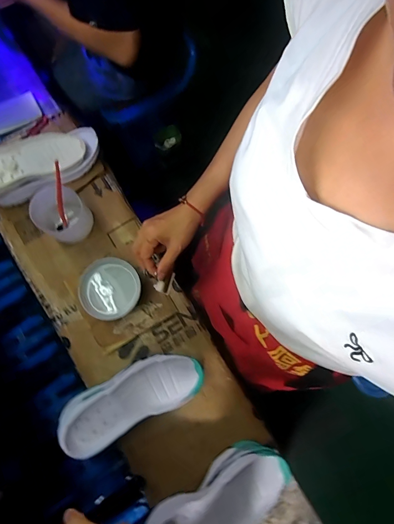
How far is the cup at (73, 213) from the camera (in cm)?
63.8
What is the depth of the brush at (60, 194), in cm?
61.5
